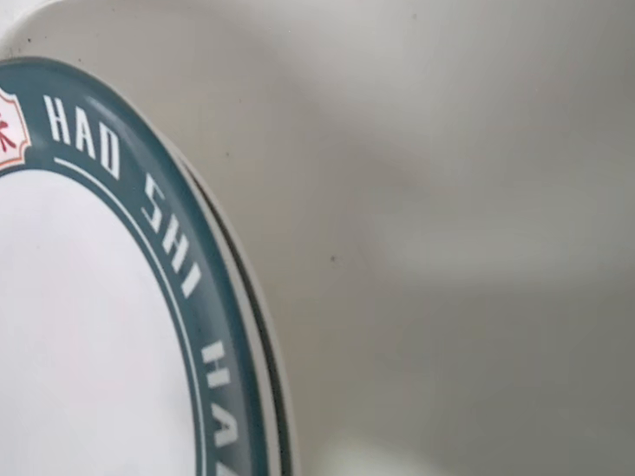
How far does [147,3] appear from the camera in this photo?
14.5 centimetres

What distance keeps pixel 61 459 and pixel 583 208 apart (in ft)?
0.42

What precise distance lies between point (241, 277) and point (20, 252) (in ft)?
0.27

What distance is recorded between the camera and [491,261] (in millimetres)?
109

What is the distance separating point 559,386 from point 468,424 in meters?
0.02

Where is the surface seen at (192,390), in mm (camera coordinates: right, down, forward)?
(-25, 28, 111)

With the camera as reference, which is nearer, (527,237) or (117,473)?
(527,237)

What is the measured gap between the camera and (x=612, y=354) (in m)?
0.10

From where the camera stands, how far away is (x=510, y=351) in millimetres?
108

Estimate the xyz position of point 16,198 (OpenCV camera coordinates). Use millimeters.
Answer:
(-84, -10, 150)

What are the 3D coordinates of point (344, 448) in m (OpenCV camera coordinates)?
(0.005, 0.040, 0.121)

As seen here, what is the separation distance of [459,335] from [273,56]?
0.210 ft

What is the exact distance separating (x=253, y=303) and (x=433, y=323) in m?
0.03

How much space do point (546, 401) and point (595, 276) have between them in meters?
0.02

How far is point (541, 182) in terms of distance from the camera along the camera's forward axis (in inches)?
4.13

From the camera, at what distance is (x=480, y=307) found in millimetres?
110

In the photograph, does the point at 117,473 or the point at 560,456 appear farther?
the point at 117,473

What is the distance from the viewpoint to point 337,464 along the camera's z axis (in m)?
0.12

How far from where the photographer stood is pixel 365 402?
0.12 meters

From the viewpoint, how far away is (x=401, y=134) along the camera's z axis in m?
0.12
